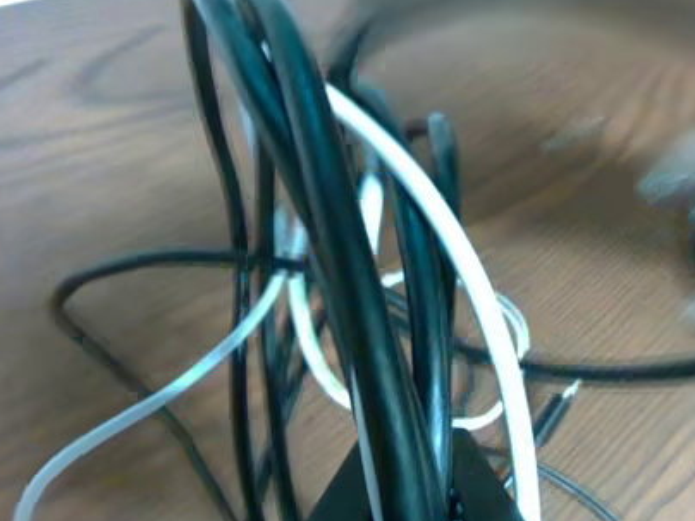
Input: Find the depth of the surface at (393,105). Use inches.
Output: 17
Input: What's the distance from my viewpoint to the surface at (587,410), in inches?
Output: 12
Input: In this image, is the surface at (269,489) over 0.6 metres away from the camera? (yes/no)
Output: no
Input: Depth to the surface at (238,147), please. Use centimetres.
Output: 38
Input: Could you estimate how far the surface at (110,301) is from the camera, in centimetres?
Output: 31
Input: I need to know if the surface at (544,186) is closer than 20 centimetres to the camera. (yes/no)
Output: no
